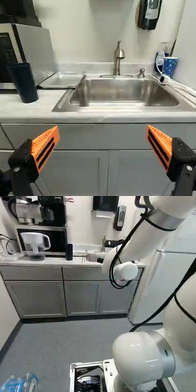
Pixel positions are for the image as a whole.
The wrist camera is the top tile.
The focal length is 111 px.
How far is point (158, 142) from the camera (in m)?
0.141
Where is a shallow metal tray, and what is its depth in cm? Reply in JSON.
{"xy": [61, 79], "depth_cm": 75.8}
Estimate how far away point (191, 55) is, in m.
0.604
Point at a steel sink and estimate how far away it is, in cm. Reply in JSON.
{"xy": [118, 92], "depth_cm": 80.7}
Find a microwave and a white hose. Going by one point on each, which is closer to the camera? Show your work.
Microwave: at (25, 46), depth: about 48.7 cm
White hose: at (182, 87), depth: about 59.7 cm
Depths: 48.7 < 59.7
Answer: microwave
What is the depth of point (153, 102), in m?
0.721
